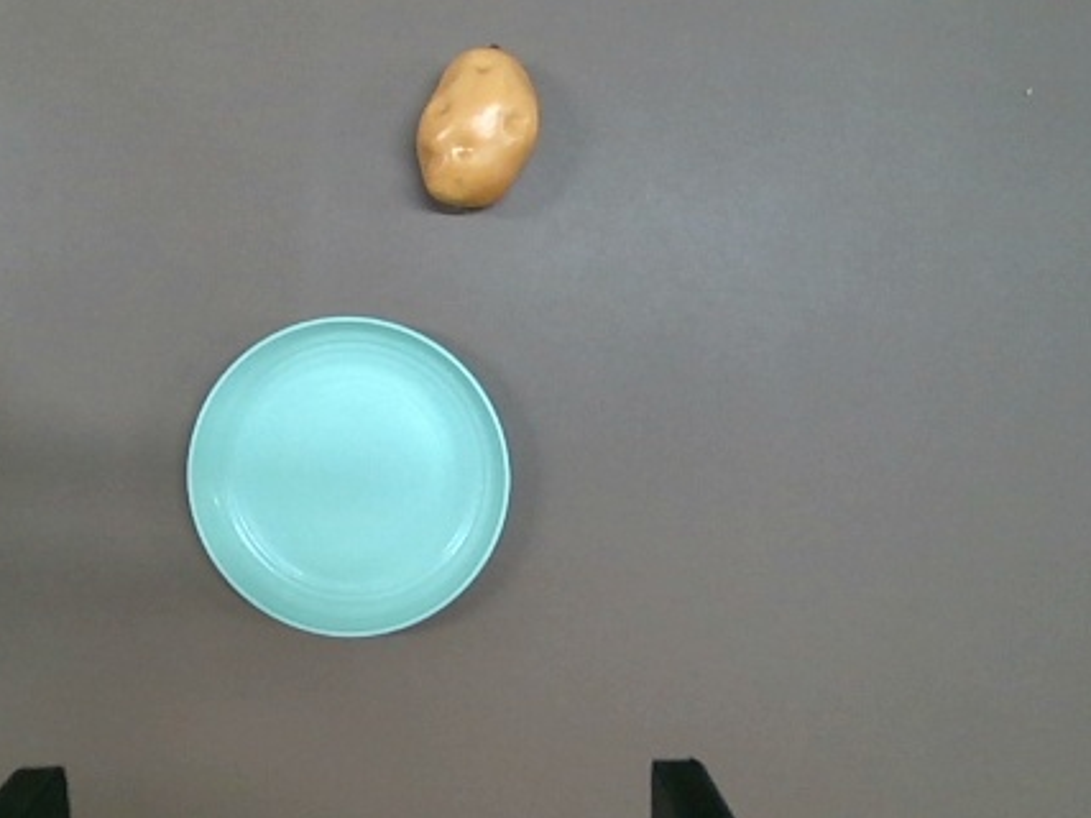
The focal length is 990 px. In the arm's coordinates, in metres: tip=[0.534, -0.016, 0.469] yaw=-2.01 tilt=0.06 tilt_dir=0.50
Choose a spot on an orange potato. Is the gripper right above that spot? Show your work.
Orange potato: pixel (479, 123)
Where the gripper would land: (460, 435)
Gap right in the image ≈ 0.015 m
Gap up in the image ≈ 0.178 m
Image right, in the arm's axes = (cos(yaw), sin(yaw)) = (cos(-2.01), sin(-2.01)) = (-0.425, -0.905)
Image up, in the arm's axes = (-sin(yaw), cos(yaw)) = (0.905, -0.425)
Move = gap right × image right + gap up × image up = 0.015 × (-0.425, -0.905) + 0.178 × (0.905, -0.425) = (0.155, -0.089) m
Goal = tip + move = (0.534, -0.016) + (0.155, -0.089) = (0.689, -0.105) m
Length of the move = √(0.155² + (-0.089)²) = 0.179 m
Lined up (within 0.02 m)? 0.179 ≥ 0.02, so no
